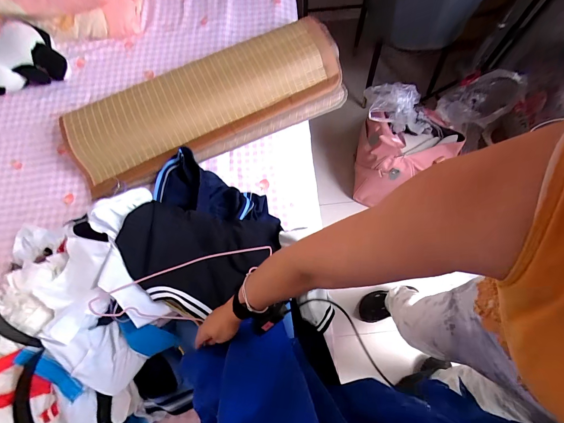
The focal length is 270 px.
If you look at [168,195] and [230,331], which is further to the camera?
[168,195]

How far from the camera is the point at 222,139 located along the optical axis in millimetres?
871

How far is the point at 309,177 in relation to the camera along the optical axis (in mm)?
850

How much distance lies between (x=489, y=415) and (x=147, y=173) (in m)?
1.04

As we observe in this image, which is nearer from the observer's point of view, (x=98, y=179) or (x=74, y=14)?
(x=98, y=179)

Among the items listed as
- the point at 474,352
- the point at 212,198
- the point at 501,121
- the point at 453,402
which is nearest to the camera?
the point at 474,352

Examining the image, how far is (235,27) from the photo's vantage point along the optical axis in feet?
3.40

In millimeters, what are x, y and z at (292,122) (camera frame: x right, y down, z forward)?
(36, -286, 891)

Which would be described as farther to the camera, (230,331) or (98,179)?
(98,179)

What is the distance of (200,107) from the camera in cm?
85.6

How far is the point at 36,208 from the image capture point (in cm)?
88.1

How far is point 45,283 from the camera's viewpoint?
0.63m

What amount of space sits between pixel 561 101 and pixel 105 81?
153.0 centimetres

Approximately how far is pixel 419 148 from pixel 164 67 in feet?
3.22

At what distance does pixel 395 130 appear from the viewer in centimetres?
106.2

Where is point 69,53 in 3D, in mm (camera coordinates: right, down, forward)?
(-743, -550, 1014)

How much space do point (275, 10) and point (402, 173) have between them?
74.6 centimetres

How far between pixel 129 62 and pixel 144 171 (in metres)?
0.46

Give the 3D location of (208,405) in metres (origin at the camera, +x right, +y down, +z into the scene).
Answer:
(-0.127, 0.335, 0.472)

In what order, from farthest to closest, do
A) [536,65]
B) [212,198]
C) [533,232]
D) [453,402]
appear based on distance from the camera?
[536,65] > [212,198] > [453,402] > [533,232]

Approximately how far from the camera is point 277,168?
85.0 centimetres

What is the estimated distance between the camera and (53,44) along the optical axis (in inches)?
40.18

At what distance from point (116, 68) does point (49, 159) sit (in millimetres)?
387
